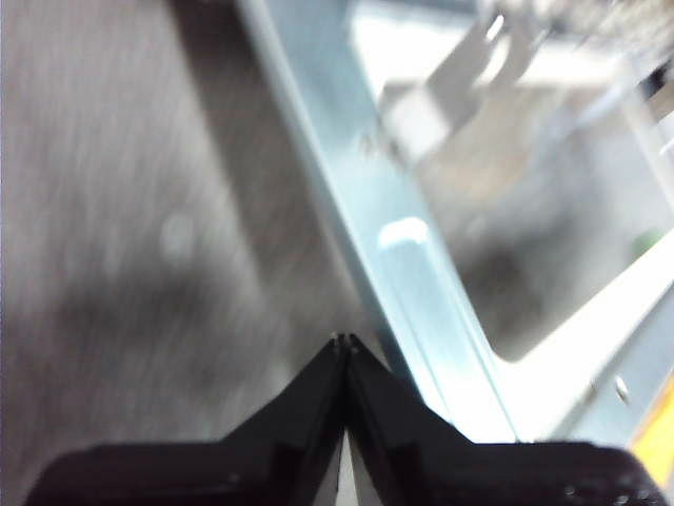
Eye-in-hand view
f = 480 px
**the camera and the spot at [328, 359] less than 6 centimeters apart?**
No

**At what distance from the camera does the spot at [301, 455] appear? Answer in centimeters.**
7.2 centimeters

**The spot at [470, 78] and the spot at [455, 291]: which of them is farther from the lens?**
The spot at [470, 78]

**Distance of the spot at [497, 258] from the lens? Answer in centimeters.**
25.5 centimeters

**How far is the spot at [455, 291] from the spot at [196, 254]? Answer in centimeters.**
8.0 centimeters

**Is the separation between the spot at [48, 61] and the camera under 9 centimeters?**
No

